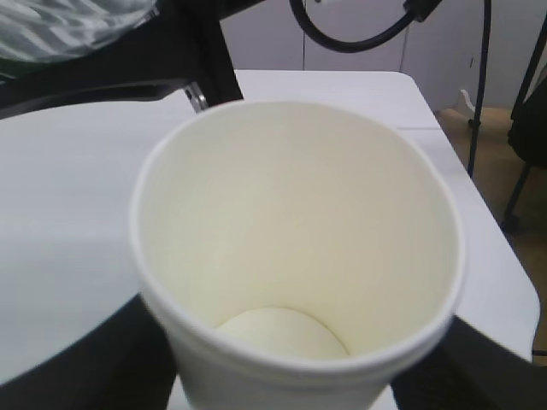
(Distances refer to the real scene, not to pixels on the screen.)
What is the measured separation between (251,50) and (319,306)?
143.7cm

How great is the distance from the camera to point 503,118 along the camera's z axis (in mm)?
1810

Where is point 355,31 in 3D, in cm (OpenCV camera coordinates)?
(27.8, -54.2, 143.1)

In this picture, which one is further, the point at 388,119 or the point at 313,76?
the point at 313,76

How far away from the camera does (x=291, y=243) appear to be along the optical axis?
5.19 inches

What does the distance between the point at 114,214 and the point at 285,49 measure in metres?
1.28

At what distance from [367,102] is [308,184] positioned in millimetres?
381

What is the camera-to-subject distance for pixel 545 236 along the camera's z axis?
1276 mm

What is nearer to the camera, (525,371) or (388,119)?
(525,371)

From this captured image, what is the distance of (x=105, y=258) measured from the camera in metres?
0.28

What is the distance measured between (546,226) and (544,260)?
15.0 centimetres

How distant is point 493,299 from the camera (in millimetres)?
243

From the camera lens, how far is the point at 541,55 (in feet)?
4.12

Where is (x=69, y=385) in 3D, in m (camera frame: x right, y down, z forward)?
(-0.032, 0.031, 0.067)

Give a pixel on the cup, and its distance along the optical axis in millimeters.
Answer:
[291,240], 131 millimeters

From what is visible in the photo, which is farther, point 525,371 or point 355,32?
point 355,32

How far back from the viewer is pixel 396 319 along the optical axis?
102mm

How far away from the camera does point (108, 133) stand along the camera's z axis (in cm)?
42.6
